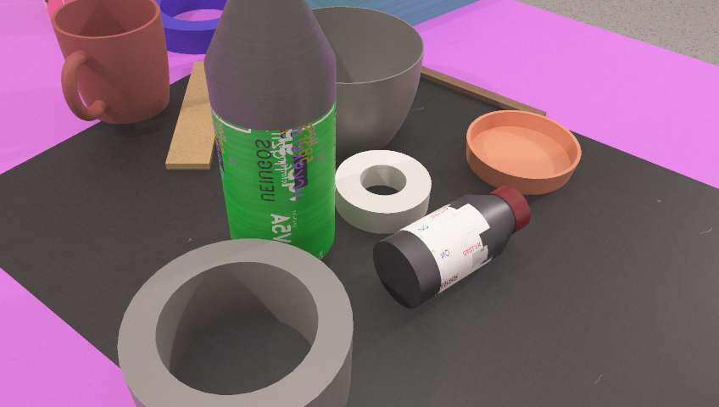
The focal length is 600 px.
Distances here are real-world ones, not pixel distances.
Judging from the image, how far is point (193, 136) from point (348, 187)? roughly 139 mm
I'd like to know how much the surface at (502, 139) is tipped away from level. roughly 0 deg
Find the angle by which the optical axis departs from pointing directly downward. roughly 47 deg
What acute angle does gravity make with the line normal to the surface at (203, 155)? roughly 0 deg
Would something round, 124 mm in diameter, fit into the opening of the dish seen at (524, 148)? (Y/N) N
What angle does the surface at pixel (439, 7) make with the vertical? roughly 0 deg
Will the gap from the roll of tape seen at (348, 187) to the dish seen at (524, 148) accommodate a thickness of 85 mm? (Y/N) N
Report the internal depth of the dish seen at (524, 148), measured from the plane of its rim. roughly 13 mm
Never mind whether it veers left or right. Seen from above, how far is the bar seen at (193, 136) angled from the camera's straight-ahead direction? roughly 5 deg
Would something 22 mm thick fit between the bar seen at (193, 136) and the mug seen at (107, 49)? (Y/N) N
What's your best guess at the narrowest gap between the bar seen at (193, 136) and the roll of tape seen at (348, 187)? roughly 95 mm
